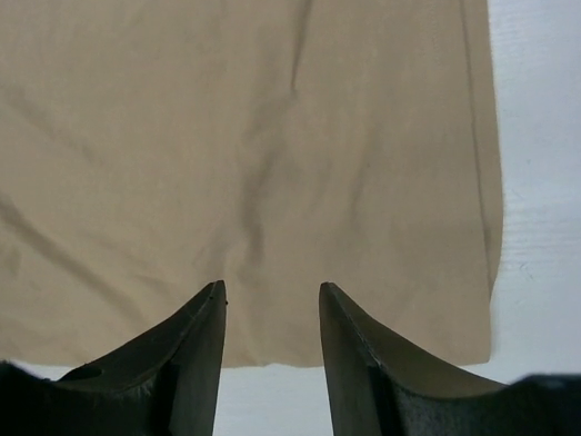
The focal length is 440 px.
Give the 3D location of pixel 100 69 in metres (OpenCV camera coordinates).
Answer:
(-0.126, -0.099, 0.289)

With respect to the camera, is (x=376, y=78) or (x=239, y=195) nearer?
(x=376, y=78)

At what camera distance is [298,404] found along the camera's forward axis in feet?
1.05

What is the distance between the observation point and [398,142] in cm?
26.5

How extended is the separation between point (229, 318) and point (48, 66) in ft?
0.71

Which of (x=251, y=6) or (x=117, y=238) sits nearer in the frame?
(x=251, y=6)

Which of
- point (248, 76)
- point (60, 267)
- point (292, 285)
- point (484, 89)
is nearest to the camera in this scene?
point (484, 89)

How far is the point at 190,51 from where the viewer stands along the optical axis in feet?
0.90

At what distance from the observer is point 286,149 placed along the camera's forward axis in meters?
0.28

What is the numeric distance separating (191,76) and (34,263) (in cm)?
19.5

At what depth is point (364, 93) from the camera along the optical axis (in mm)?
262

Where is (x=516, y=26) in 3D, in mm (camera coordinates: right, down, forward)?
(121, -103, 241)

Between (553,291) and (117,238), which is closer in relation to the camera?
(553,291)

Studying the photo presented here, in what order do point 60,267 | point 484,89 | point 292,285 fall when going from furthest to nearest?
point 60,267 > point 292,285 > point 484,89

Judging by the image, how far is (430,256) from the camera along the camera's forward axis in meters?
0.28

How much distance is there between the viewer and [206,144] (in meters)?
0.29

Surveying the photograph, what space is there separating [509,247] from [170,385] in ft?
0.82

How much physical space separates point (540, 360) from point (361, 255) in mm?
132

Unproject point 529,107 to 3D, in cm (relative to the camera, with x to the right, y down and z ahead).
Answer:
(13.3, -6.1, 24.8)

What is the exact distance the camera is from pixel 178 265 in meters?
0.31

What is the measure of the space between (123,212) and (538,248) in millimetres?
272

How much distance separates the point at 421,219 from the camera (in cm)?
27.2

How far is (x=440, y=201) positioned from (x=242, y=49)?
15.2 centimetres
